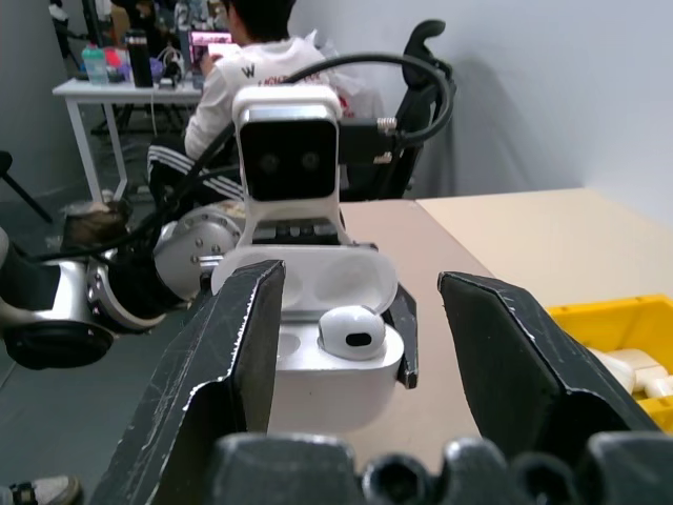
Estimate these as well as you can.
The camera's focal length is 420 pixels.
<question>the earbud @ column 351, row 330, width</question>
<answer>1.9 centimetres</answer>
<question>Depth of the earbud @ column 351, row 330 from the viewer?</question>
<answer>12.4 centimetres</answer>
